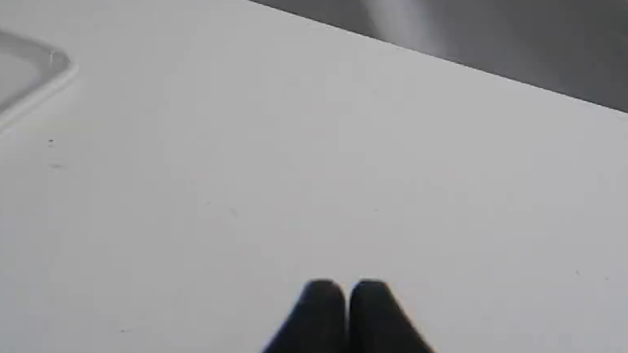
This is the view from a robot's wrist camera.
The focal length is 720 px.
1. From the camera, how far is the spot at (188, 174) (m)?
0.444 m
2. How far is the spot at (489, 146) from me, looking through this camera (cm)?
58.2 cm
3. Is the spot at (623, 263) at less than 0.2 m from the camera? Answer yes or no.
no
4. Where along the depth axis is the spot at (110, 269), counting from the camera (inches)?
14.3 in
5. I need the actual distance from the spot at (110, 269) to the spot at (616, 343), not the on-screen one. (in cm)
28.6 cm
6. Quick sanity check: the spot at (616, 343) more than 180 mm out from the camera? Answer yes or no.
yes
